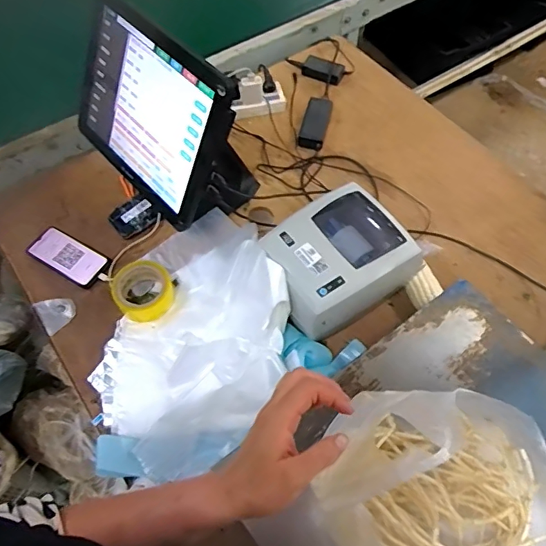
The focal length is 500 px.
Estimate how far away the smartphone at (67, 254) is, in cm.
97.9
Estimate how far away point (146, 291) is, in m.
0.900
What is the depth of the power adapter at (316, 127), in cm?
114.1
